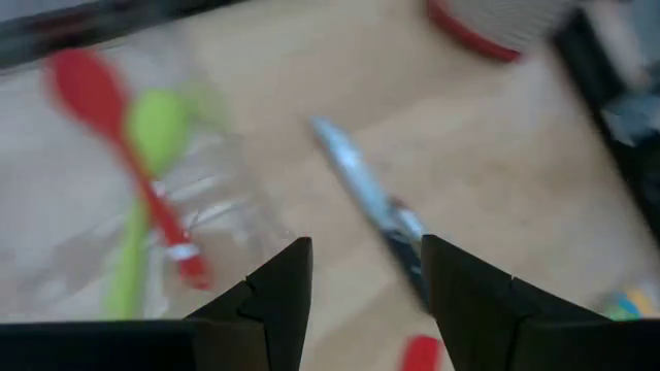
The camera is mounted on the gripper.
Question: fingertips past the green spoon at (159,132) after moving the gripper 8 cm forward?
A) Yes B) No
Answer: B

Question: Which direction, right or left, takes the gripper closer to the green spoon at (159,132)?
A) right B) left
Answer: B

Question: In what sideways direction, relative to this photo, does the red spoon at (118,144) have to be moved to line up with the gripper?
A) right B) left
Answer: A

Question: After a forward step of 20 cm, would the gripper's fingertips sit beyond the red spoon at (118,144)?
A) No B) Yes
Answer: B

